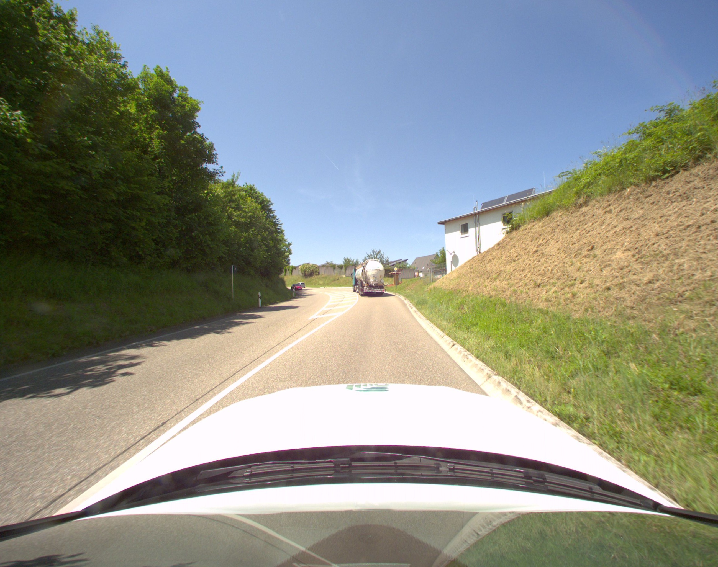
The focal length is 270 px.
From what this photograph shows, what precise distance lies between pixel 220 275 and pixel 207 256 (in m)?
4.29

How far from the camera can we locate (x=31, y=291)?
7267 mm

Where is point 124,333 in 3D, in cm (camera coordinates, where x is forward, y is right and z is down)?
(836, -744, 158)

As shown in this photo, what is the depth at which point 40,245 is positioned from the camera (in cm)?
887

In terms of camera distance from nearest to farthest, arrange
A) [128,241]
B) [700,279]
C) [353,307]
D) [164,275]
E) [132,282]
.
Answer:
[700,279]
[132,282]
[128,241]
[164,275]
[353,307]

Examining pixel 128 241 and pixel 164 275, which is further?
pixel 164 275

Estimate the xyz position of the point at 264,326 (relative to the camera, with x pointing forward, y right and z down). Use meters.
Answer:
(10.04, -3.71, 1.66)

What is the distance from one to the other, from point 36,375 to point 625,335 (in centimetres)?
949

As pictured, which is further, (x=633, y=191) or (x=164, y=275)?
(x=164, y=275)

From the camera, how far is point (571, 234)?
25.9 ft

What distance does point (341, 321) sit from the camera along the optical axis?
11.2m

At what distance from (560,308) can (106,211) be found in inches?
580

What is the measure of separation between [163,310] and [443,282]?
48.4 ft

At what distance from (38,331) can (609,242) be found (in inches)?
541

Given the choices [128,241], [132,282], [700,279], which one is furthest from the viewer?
[128,241]

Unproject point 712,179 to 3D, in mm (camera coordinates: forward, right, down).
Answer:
(5278, 6836, -1985)

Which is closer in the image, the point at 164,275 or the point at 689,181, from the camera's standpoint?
the point at 689,181

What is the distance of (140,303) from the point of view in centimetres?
1037

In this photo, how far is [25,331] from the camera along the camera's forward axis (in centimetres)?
636

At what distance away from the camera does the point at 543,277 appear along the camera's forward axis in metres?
7.15

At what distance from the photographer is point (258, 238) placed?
28.0m

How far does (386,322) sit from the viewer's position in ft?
34.8

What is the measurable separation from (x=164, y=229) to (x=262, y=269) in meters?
16.5
